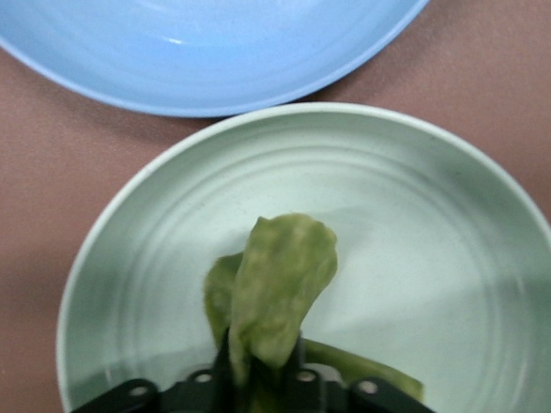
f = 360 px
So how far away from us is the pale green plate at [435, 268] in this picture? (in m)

0.152 metres.

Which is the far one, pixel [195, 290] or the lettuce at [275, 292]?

Pixel [195, 290].

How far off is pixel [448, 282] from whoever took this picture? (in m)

0.152 metres.

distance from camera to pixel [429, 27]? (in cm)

14.0 centimetres.

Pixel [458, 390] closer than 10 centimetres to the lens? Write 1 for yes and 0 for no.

0

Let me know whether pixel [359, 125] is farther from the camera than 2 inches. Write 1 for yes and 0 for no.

1

